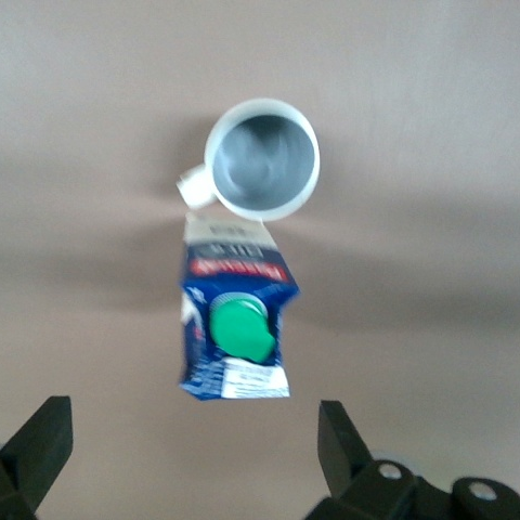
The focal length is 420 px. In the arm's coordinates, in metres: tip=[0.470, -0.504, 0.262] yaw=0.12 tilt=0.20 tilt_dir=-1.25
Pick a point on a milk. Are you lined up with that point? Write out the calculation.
Milk: at (235, 328)
Going straight down, the gripper lands at: (197, 340)
Gap right in the picture: about 0.020 m
Gap up in the picture: about 0.009 m
Picture right, in the arm's axes = (cos(yaw), sin(yaw)) = (cos(0.12), sin(0.12)) = (0.993, 0.120)
Picture up, in the arm's axes = (-sin(yaw), cos(yaw)) = (-0.120, 0.993)
Move = gap right * picture right + gap up * picture up = 0.020 * (0.993, 0.120) + 0.009 * (-0.120, 0.993) = (0.019, 0.011) m
Goal = tip + move = (0.470, -0.504) + (0.019, 0.011) = (0.489, -0.493) m
Distance to move = sqrt(0.019^2 + 0.011^2) = 0.022 m
Lined up (within 0.02 m)? 0.022 >= 0.02, so no
